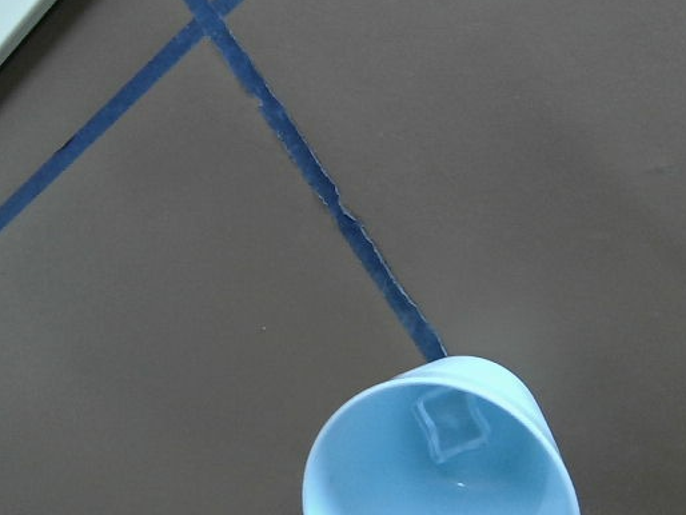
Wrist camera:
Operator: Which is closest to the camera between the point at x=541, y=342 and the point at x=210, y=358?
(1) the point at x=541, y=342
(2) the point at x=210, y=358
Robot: (1)
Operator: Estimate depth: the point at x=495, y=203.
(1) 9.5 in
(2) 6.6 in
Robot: (1)
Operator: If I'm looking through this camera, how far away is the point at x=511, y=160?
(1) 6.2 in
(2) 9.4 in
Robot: (2)
